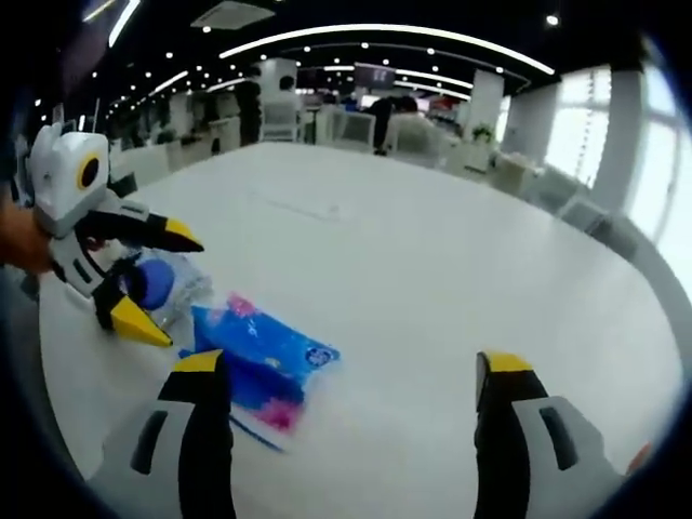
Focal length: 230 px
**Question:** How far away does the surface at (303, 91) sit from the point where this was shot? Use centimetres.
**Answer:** It's about 280.3cm away.

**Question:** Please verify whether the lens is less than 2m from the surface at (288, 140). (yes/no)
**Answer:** no

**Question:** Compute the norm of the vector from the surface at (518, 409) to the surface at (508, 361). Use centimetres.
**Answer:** roughly 2.9cm

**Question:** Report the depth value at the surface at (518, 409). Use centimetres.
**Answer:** Approximately 5.1cm.

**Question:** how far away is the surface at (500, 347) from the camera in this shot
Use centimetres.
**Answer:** It's roughly 21.2cm from the lens.

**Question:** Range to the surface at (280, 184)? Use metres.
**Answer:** The surface at (280, 184) sits about 0.544m away.

